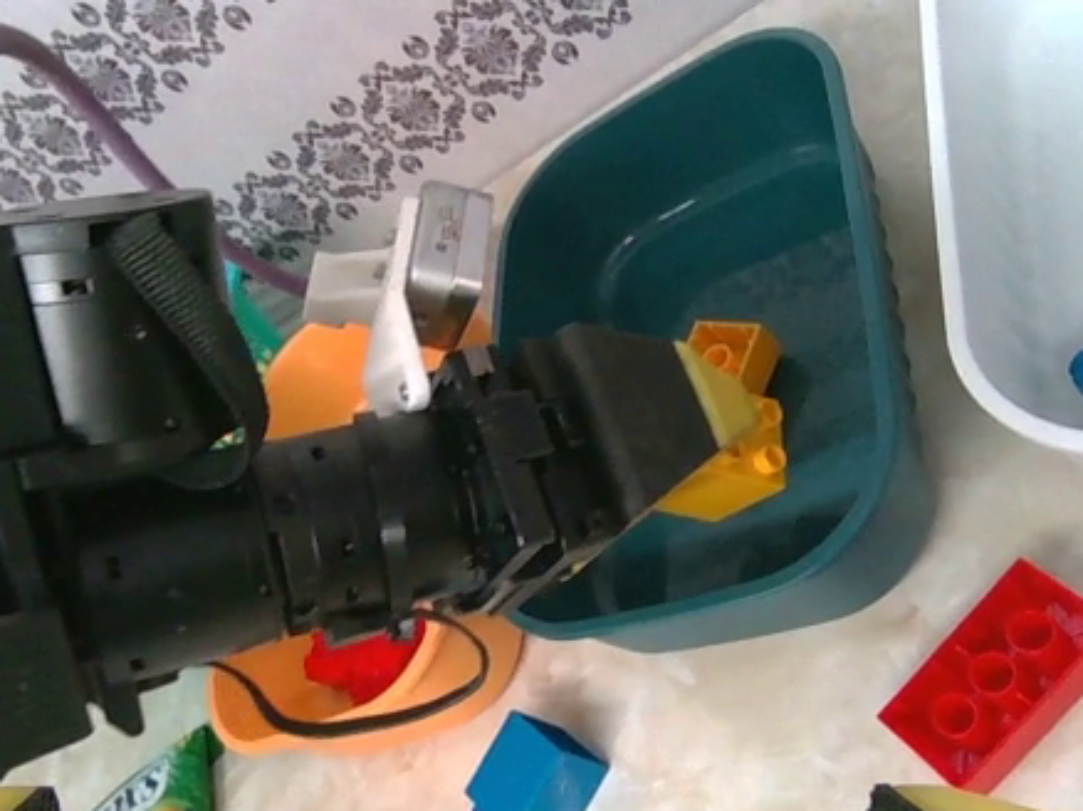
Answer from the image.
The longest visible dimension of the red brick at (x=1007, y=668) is 2.5 in.
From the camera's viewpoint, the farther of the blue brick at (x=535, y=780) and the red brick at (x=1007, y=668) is the blue brick.
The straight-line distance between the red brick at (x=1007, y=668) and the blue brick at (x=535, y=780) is 6.5 in.
